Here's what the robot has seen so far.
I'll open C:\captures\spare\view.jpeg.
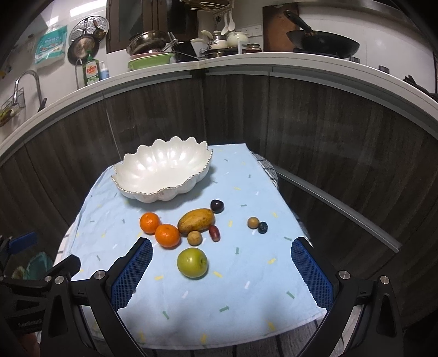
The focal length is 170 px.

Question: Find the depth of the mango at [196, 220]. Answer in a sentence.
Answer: The camera is separated from the mango at [196, 220] by 307 millimetres.

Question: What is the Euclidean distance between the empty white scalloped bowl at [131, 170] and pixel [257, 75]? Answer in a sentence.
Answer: A string stretched from the empty white scalloped bowl at [131, 170] to pixel [257, 75] would measure 502 millimetres.

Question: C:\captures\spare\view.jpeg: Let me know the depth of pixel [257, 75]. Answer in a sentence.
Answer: From the look of it, pixel [257, 75] is 448 millimetres from the camera.

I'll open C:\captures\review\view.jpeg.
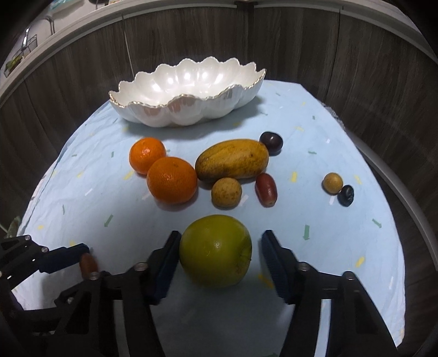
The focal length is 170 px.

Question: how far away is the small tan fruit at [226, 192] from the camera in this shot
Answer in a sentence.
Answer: The small tan fruit at [226, 192] appears at a camera distance of 141 millimetres.

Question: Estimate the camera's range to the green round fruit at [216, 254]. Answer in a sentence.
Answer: Looking through the camera, the green round fruit at [216, 254] is about 85 millimetres away.

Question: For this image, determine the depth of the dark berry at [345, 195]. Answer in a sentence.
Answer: Measured from the camera, the dark berry at [345, 195] is 139 millimetres away.

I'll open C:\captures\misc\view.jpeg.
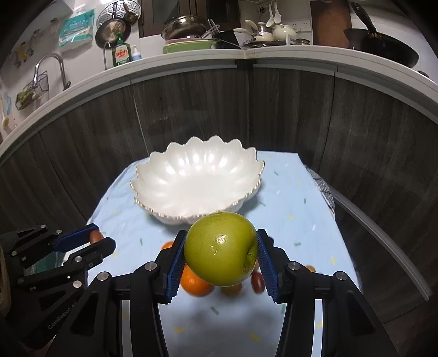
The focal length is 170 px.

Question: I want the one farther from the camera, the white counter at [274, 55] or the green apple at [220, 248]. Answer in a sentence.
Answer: Depth comparison of the white counter at [274, 55] and the green apple at [220, 248]: the farther is the white counter.

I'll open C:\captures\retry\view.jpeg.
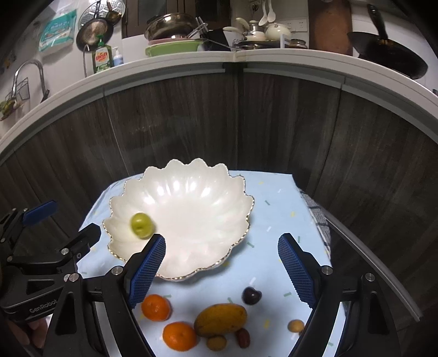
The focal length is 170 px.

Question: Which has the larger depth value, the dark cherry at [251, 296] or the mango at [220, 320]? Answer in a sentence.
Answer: Depth comparison of the dark cherry at [251, 296] and the mango at [220, 320]: the farther is the dark cherry.

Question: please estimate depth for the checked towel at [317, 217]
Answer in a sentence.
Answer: Along the camera's viewing axis, the checked towel at [317, 217] is 329 millimetres out.

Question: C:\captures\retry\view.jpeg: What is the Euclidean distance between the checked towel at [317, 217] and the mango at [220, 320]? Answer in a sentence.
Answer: The mango at [220, 320] lies at a distance from the checked towel at [317, 217] of about 288 millimetres.

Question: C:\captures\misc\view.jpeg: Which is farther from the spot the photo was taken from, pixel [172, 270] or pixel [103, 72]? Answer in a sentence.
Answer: Between pixel [172, 270] and pixel [103, 72], the greater distance from the camera belongs to pixel [103, 72].

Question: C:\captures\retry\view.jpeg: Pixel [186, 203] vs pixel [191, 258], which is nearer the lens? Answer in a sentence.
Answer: The nearer to the camera, of pixel [186, 203] and pixel [191, 258], is pixel [191, 258].

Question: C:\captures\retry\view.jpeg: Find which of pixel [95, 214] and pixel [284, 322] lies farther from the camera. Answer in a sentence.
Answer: Between pixel [95, 214] and pixel [284, 322], the more distant from the lens is pixel [95, 214].

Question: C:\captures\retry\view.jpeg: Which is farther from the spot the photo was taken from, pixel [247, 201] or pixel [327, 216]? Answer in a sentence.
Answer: Between pixel [327, 216] and pixel [247, 201], the one that lies farther from the camera is pixel [327, 216].

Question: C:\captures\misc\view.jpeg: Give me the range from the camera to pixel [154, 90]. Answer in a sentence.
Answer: From the look of it, pixel [154, 90] is 461 millimetres from the camera.

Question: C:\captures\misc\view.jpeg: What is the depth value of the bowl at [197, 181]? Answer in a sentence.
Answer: The bowl at [197, 181] has a depth from the camera of 408 millimetres.

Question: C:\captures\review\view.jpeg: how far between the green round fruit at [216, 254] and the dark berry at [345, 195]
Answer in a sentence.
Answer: Measured in 3D, the distance from the green round fruit at [216, 254] to the dark berry at [345, 195] is 144 millimetres.

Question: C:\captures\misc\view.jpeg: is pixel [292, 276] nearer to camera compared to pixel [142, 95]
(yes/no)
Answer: Yes

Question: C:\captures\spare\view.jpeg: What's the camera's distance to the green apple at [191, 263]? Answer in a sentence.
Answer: Measured from the camera, the green apple at [191, 263] is 229 millimetres away.

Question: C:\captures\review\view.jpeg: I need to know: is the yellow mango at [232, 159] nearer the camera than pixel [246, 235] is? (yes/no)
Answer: No

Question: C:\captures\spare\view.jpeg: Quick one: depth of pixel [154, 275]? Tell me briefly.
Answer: The scene depth at pixel [154, 275] is 247 millimetres.

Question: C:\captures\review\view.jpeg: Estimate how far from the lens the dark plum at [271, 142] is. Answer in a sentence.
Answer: The dark plum at [271, 142] appears at a camera distance of 183 millimetres.

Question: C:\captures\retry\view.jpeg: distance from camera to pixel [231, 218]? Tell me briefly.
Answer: The distance between the lens and pixel [231, 218] is 323 millimetres.

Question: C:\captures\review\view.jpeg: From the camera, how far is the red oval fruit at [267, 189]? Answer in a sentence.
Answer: In camera coordinates, the red oval fruit at [267, 189] has a depth of 148 millimetres.

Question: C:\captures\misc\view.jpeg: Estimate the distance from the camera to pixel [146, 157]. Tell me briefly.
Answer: The z-distance from the camera to pixel [146, 157] is 585 millimetres.

